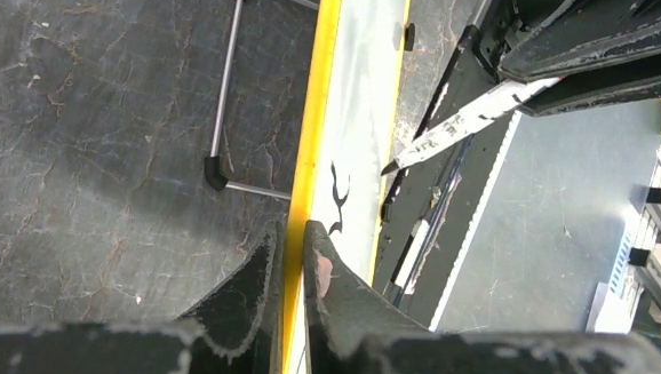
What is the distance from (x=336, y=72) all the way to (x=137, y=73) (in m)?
0.200

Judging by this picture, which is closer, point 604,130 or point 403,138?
point 403,138

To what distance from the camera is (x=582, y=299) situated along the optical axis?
0.712 meters

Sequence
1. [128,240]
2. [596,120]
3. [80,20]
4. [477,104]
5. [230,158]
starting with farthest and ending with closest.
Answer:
[596,120]
[230,158]
[128,240]
[80,20]
[477,104]

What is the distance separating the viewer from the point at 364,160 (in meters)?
0.251

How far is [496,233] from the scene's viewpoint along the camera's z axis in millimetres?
573

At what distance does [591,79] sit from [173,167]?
0.254 metres

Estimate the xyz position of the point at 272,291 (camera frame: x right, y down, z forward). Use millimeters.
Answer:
(-11, 20, 94)

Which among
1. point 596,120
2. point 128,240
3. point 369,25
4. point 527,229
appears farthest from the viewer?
point 596,120

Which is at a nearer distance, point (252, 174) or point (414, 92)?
point (252, 174)

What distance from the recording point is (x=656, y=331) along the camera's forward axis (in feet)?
2.907

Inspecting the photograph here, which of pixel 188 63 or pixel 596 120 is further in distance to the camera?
pixel 596 120

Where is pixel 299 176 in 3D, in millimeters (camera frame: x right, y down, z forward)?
(-10, -3, 150)

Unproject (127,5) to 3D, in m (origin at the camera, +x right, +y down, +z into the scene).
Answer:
(-0.130, -0.116, 0.303)

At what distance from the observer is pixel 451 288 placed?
52.5 centimetres

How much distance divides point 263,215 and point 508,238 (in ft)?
1.091

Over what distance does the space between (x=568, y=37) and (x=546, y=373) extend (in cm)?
15.8

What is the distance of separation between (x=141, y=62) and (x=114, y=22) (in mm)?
29

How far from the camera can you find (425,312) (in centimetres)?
50.0

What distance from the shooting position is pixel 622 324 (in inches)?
31.12

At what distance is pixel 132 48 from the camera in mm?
307

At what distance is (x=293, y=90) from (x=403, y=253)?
0.633ft

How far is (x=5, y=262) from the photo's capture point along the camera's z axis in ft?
0.887
